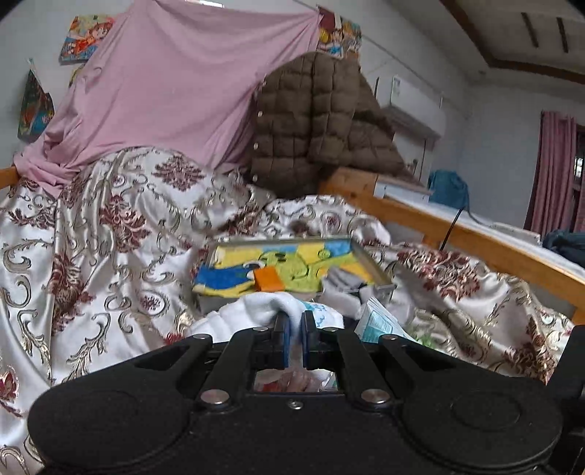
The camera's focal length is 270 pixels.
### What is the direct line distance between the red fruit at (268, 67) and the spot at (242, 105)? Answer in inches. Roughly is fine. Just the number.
red fruit not found

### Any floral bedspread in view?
yes

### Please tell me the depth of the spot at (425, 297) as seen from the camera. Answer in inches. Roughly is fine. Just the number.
20

